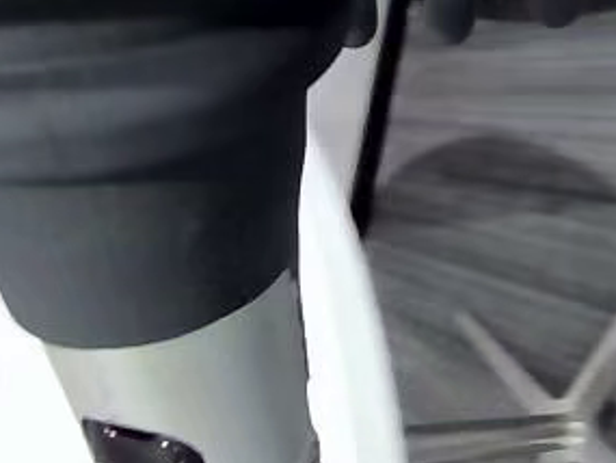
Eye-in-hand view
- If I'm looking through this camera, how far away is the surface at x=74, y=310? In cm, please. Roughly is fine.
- About 7 cm.
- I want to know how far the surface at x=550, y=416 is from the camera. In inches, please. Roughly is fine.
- It's 25 in away.
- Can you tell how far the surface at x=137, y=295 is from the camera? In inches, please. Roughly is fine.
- I'd say 3 in.
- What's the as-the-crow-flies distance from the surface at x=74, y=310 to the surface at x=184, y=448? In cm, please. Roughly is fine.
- That's roughly 2 cm.
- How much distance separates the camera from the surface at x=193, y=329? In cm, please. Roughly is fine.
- The depth is 7 cm.
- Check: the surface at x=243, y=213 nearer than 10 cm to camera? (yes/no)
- Yes.
